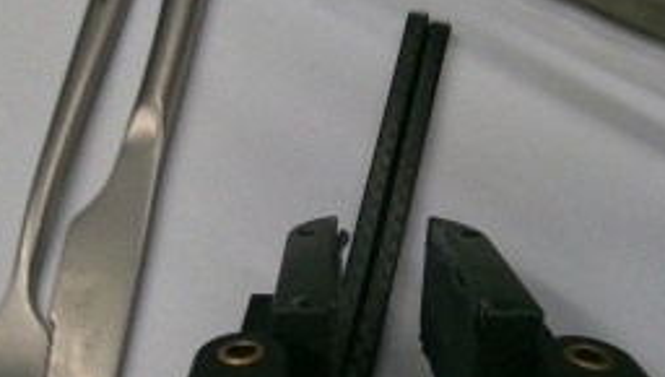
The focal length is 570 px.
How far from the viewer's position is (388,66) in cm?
15.6

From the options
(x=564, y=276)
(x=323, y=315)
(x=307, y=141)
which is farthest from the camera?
(x=307, y=141)

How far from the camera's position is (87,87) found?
162mm

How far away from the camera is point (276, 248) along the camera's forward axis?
13.4cm

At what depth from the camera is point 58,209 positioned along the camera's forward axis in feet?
0.479

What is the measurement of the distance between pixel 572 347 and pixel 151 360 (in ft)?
0.300

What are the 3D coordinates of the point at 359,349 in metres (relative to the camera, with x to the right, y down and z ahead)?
(0.006, 0.035, 0.120)

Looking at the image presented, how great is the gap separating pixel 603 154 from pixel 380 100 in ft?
0.185

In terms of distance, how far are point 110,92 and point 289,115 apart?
0.178 ft

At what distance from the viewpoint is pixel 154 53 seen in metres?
0.164

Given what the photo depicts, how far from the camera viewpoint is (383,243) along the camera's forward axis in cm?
13.1

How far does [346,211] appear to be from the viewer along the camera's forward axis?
5.37 inches

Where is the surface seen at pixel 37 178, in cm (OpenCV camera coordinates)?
(-7.9, -0.3, 14.9)

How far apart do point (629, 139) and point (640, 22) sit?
0.115 ft

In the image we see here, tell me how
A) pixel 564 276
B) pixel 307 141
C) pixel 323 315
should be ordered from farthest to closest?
1. pixel 307 141
2. pixel 564 276
3. pixel 323 315

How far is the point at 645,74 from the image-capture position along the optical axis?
14.6cm

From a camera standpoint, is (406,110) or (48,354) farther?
(406,110)

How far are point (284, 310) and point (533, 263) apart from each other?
74 millimetres

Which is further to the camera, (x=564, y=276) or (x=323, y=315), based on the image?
(x=564, y=276)

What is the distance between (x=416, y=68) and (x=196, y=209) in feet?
0.226

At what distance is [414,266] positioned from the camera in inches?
5.05

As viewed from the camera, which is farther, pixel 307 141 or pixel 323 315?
pixel 307 141

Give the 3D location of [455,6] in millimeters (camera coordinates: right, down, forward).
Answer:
(35, -51, 163)
